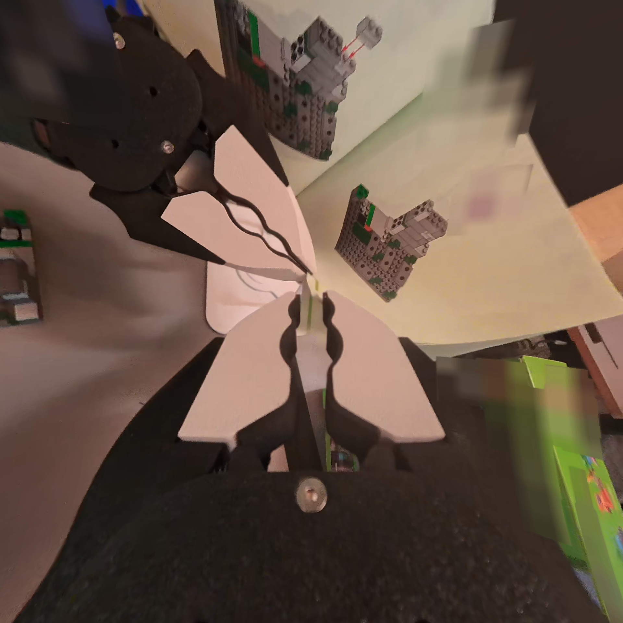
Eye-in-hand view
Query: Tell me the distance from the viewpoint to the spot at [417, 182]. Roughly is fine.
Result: Depth: 20cm.
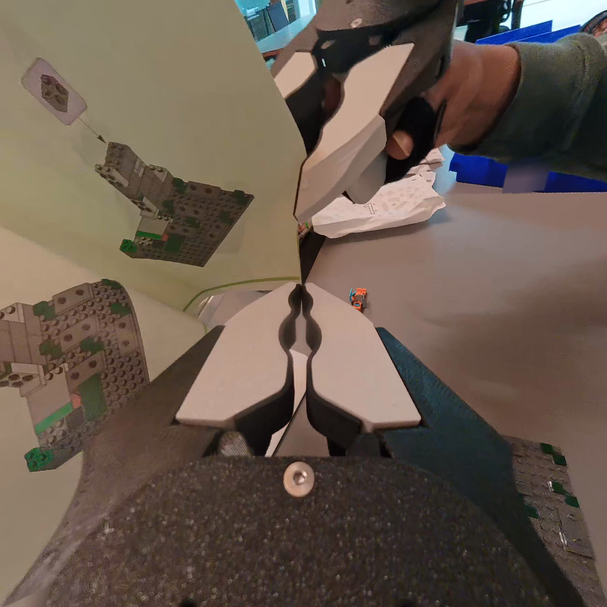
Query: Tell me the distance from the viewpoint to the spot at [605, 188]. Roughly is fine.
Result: Depth: 44cm.
